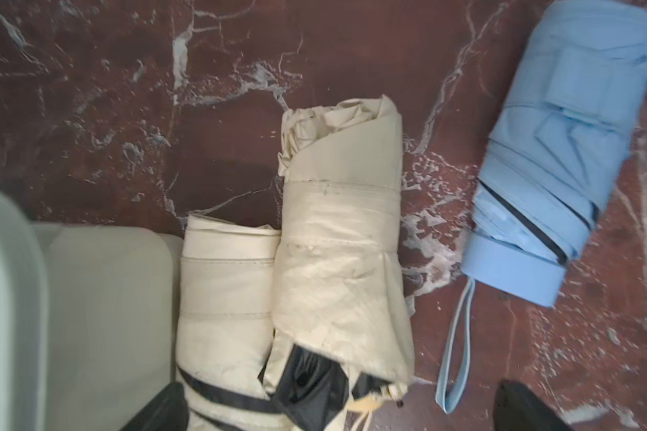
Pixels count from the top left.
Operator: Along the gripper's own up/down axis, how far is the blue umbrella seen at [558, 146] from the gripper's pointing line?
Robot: Offset is 1.2 in up.
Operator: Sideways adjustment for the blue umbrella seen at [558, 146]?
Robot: About 4.4 in to the right.
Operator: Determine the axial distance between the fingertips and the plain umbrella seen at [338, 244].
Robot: 3.3 in ahead.
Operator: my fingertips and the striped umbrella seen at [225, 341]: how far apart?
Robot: 4.6 in.
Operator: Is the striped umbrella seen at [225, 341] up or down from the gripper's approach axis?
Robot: Move down.
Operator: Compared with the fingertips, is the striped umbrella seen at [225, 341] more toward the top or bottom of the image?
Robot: The striped umbrella seen at [225, 341] is nearer the top of the image than the fingertips.
